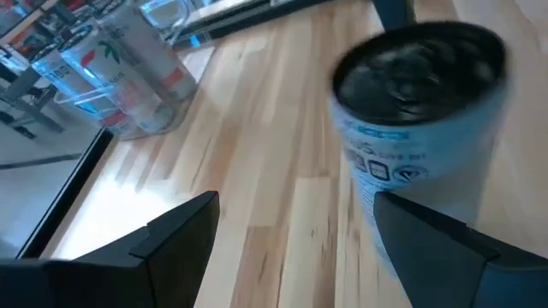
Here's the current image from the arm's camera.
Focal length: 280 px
Along the gripper's own axes, the soda can at [50, 65] is offset from the fingertips by 309 millimetres left, 45 millimetres up and 283 millimetres forward.
